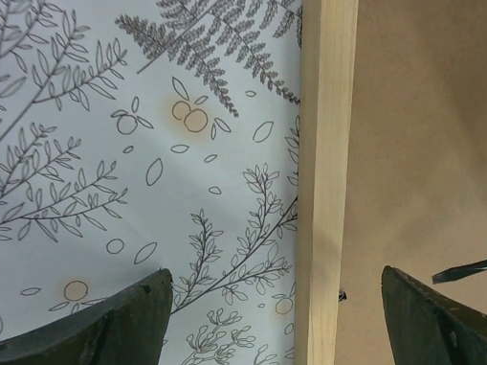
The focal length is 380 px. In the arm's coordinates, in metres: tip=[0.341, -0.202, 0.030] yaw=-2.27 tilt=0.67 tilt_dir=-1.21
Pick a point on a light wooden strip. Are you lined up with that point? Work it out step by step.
Light wooden strip: pixel (329, 19)
Spot straight below the gripper: (259, 262)
Offset right in the image ≈ 0.025 m
Offset up in the image ≈ 0.097 m
Image right, in the arm's axes = (cos(yaw), sin(yaw)) = (cos(-2.27), sin(-2.27)) = (-0.644, -0.765)
Image up, in the arm's axes = (-sin(yaw), cos(yaw)) = (0.765, -0.644)
Move = offset right * image right + offset up * image up = 0.025 * (-0.644, -0.765) + 0.097 * (0.765, -0.644) = (0.058, -0.082) m
New position = tip + move = (0.341, -0.202) + (0.058, -0.082) = (0.399, -0.284) m
Length of the move = sqrt(0.058^2 + (-0.082)^2) = 0.100 m
Lined up (within 0.02 m)? 0.100 >= 0.02, so no
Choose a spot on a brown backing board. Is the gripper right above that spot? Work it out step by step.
Brown backing board: pixel (465, 152)
Spot straight below the gripper: (259, 262)
Offset right in the image ≈ 0.107 m
Offset up in the image ≈ 0.045 m
Image right, in the arm's axes = (cos(yaw), sin(yaw)) = (cos(-2.27), sin(-2.27)) = (-0.644, -0.765)
Image up, in the arm's axes = (-sin(yaw), cos(yaw)) = (0.765, -0.644)
Move = offset right * image right + offset up * image up = 0.107 * (-0.644, -0.765) + 0.045 * (0.765, -0.644) = (-0.034, -0.111) m
New position = tip + move = (0.341, -0.202) + (-0.034, -0.111) = (0.307, -0.313) m
Length of the move = sqrt((-0.034)^2 + (-0.111)^2) = 0.116 m
Lined up (within 0.02 m)? 0.116 >= 0.02, so no
